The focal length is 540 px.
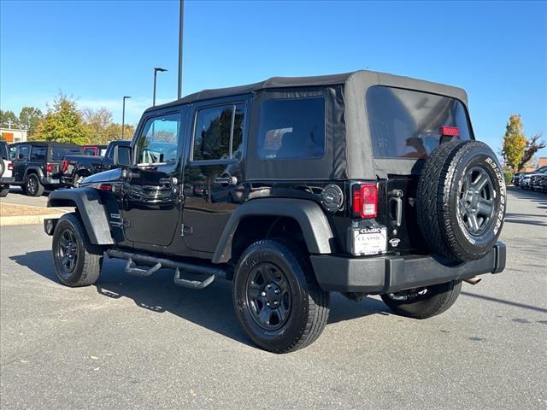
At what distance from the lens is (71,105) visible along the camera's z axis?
1676 inches

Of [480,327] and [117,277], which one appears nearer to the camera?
[480,327]

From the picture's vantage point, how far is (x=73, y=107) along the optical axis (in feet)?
140

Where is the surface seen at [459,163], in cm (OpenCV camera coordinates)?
(131, -29, 380)

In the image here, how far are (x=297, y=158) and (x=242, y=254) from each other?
0.96 meters

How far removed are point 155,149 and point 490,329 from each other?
144 inches

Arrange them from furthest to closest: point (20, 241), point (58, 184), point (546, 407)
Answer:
point (58, 184)
point (20, 241)
point (546, 407)

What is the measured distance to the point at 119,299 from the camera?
19.6ft

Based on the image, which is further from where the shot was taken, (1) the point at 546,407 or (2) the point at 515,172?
(2) the point at 515,172

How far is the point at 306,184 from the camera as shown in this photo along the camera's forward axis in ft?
13.3

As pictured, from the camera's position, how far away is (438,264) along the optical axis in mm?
4023

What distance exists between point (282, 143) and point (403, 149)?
3.12 feet

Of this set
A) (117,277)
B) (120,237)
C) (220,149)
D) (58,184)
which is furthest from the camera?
(58,184)

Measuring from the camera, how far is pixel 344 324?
16.5 ft

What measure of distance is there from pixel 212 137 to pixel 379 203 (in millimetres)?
1784

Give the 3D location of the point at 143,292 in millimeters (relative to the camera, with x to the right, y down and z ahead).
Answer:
(-1527, 1026, 6336)

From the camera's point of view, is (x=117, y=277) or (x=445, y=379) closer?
(x=445, y=379)

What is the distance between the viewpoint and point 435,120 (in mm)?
4590

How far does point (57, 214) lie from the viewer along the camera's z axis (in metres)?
13.0

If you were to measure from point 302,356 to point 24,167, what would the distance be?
719 inches

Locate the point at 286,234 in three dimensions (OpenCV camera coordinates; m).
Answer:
(0.11, 0.24, 4.44)

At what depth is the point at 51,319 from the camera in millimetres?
5172

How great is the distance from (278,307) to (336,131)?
4.71 ft
